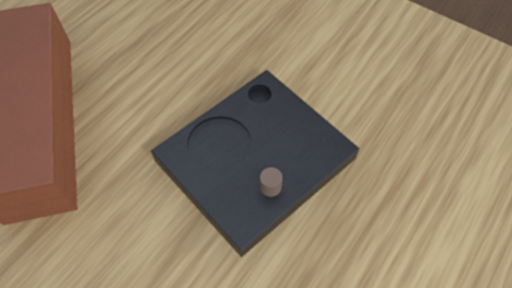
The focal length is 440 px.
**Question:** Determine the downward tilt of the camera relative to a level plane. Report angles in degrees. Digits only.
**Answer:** 58

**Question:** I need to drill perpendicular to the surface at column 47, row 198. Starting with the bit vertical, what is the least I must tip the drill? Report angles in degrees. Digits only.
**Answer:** 90

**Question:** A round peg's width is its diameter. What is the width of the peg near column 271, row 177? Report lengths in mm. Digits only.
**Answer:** 15

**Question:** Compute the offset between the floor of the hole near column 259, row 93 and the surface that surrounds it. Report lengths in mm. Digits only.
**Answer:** 9

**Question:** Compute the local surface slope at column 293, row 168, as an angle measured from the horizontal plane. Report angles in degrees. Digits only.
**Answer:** 0

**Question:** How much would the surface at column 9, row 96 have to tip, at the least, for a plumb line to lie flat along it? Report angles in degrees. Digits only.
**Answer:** 90

